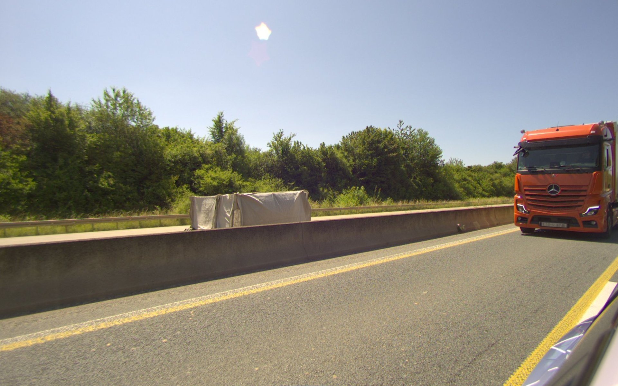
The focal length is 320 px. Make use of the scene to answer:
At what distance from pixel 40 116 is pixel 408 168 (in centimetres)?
4971

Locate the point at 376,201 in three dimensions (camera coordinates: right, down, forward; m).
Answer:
(10.08, 1.65, 45.12)

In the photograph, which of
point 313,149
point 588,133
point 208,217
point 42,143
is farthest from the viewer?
point 313,149

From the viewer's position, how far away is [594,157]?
35.4 feet

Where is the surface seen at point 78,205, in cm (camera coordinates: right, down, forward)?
(-1629, 114, 2298)

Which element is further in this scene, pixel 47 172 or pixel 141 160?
pixel 141 160

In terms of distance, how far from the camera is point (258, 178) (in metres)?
36.6

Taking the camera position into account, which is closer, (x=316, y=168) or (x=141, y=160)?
(x=141, y=160)

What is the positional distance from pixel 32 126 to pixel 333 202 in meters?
29.6

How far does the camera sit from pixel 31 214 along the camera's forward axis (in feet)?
68.7

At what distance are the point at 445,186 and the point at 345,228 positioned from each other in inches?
2184

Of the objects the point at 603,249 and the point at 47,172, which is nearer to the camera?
the point at 603,249

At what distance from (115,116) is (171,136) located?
16.5 ft

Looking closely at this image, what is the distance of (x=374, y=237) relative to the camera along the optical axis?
8848 mm

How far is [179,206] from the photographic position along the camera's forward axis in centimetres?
2413

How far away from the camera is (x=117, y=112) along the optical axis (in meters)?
29.5

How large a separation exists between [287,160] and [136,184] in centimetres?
1745

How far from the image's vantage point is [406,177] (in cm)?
5434

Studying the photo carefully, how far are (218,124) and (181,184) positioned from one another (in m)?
9.86

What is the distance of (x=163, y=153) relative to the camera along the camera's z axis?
29.1m

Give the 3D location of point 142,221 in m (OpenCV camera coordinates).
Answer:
(-11.12, 2.12, 21.84)

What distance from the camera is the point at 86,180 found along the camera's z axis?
79.8 ft

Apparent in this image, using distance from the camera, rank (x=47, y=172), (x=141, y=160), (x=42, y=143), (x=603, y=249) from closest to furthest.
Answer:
1. (x=603, y=249)
2. (x=47, y=172)
3. (x=42, y=143)
4. (x=141, y=160)
